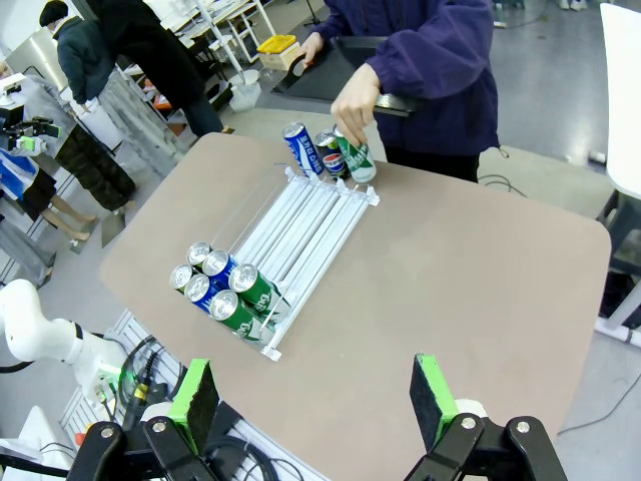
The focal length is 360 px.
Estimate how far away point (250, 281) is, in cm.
55.6
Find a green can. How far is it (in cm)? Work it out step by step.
Pixel: (362, 165)
Endpoints: (344, 157), (368, 147)
Size in the image = √((368 - 344)² + (157 - 147)²) = 26 px
Real size ≈ 5.0 cm
Distance from the camera = focal length · real size / size in the image = 360 · 5.0 / 26 = 69.2 cm
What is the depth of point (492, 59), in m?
2.27
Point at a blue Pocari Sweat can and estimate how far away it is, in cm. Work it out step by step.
Pixel: (218, 265)
Endpoints: (213, 279), (230, 255)
Size in the image = √((230 - 213)² + (279 - 255)²) = 29 px
Real size ≈ 4.9 cm
Distance from the camera = focal length · real size / size in the image = 360 · 4.9 / 29 = 60.8 cm
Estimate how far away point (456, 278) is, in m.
0.59
